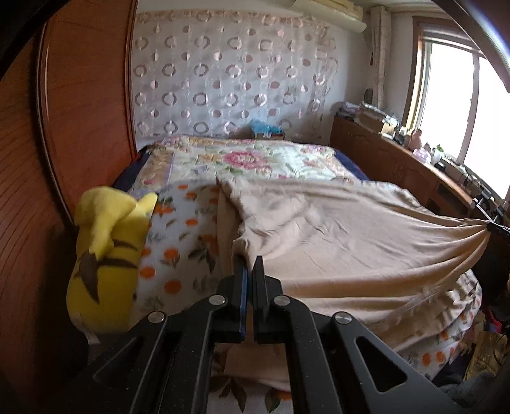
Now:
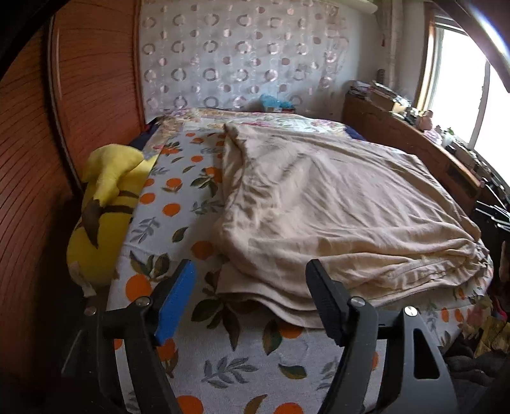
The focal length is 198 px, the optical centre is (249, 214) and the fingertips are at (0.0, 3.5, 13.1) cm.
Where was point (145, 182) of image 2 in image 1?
[142, 252]
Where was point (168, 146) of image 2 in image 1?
[161, 203]
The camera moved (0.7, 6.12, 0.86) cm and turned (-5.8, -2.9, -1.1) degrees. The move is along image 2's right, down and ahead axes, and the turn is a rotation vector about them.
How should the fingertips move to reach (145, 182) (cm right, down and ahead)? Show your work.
In image 1: (142, 252)
Lens distortion: too large to triangulate
Depth ≈ 22.0 cm
Right of the camera ≈ -13.0 cm
Down from the camera ≈ -3.9 cm
Offset = (right, down, depth) - fingertips = (-13.0, -3.9, 22.0) - (0.0, 3.5, 13.1) = (-13.0, -7.4, 8.9) cm
Between the fingers? no
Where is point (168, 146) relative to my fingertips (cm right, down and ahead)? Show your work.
In image 1: (161, 203)
Lens distortion: too large to triangulate
Depth ≈ 29.7 cm
Right of the camera ≈ -13.6 cm
Down from the camera ≈ -11.4 cm
Offset = (right, down, depth) - fingertips = (-13.6, -11.4, 29.7) - (0.0, 3.5, 13.1) = (-13.6, -14.9, 16.6) cm
Between the fingers? no
